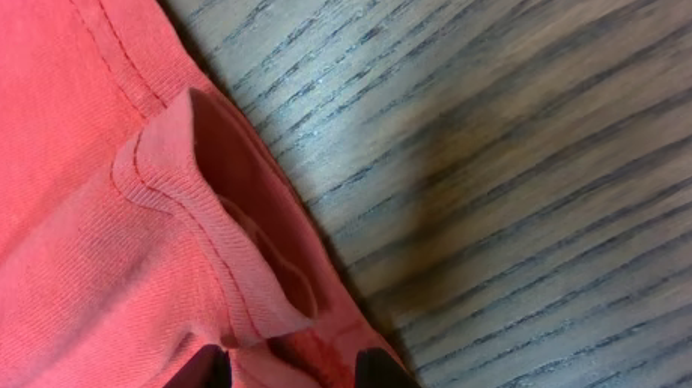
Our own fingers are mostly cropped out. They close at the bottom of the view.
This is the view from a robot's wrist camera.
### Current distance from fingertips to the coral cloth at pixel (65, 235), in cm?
Roughly 5.5 cm.

